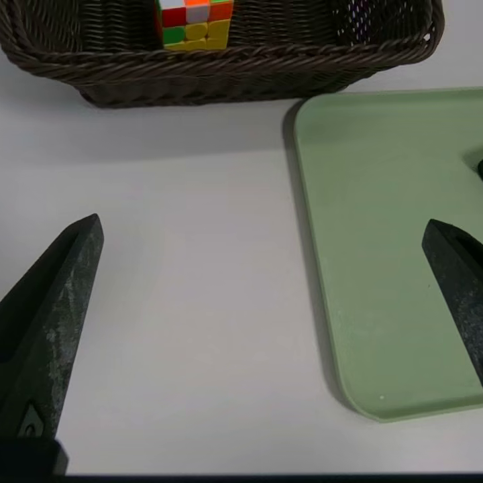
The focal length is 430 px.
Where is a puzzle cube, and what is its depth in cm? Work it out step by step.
Location: (194, 21)
Endpoints: (157, 25), (229, 25)
Size in pixels = 229 - 157 = 72 px
Physical size ~ 5.8 cm
Depth = focal length * physical size / size in pixels = 430 * 5.8 / 72 = 34.6 cm
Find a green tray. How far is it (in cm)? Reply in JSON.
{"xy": [394, 146], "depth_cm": 38.2}
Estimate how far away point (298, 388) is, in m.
0.317
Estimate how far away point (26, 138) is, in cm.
35.2
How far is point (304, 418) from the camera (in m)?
0.312
